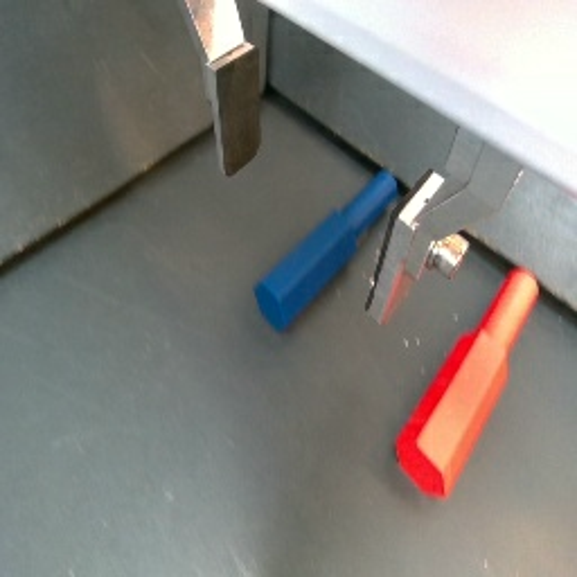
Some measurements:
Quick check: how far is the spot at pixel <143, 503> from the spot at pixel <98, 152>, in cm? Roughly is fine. 15 cm
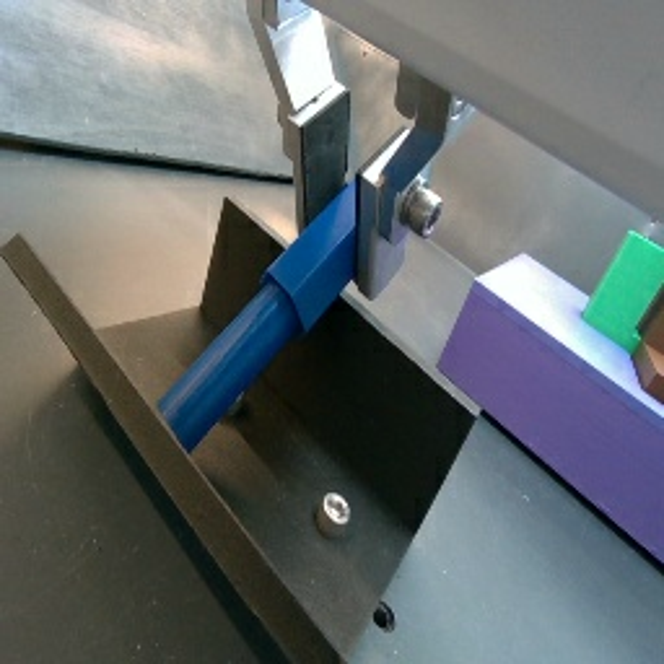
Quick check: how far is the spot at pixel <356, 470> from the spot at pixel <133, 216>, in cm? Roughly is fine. 18 cm
